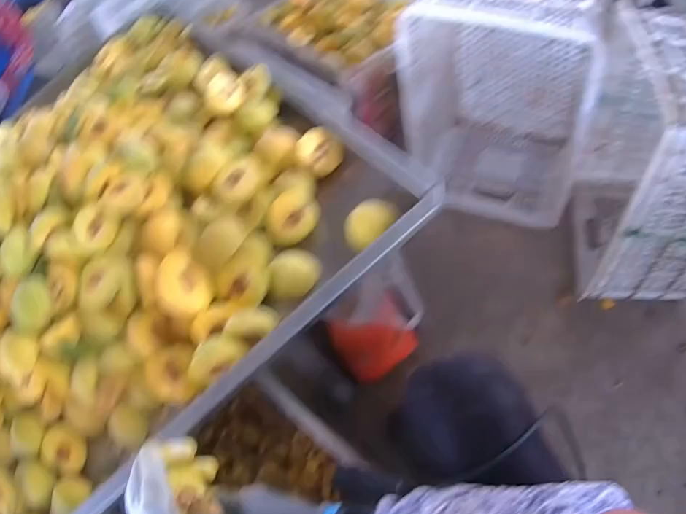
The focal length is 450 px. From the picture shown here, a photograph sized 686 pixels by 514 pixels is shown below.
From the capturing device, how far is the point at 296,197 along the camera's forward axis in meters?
0.58

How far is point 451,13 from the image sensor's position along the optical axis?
62.1cm

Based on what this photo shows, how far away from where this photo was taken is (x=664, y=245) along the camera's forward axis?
0.61 meters

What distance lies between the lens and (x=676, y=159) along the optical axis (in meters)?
0.45

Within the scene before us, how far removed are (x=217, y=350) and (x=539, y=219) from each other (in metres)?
0.76

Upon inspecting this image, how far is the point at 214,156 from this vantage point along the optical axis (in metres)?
0.60

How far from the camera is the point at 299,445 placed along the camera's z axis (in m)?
0.70

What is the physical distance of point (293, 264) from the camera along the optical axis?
56.1cm

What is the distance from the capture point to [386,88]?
3.174 feet

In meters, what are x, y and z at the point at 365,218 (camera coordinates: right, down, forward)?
(0.027, -0.047, 0.549)

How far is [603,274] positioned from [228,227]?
2.084ft

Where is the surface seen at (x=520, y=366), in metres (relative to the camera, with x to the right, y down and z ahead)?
(0.339, 0.221, 0.813)

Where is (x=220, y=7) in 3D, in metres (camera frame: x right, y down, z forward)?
(-0.437, -0.790, 1.268)

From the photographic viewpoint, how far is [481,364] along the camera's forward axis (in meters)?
0.42
